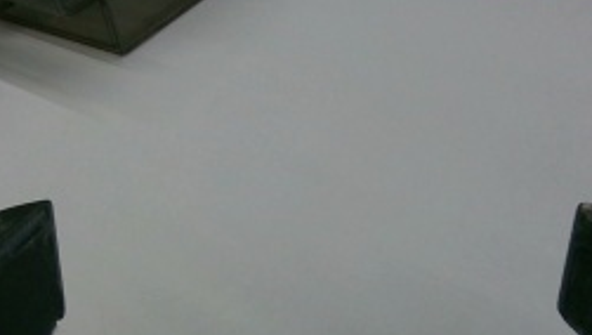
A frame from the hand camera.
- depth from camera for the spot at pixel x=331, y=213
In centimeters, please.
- That's 20.9cm.
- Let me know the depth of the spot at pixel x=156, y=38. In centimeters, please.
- About 31.6cm from the camera.
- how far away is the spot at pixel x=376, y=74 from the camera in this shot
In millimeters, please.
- That's 276mm.
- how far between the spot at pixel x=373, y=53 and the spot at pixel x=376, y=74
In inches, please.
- It's about 0.8in.
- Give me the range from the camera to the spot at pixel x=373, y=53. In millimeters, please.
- The spot at pixel x=373, y=53 sits about 290mm away.
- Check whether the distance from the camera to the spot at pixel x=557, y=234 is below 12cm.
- no
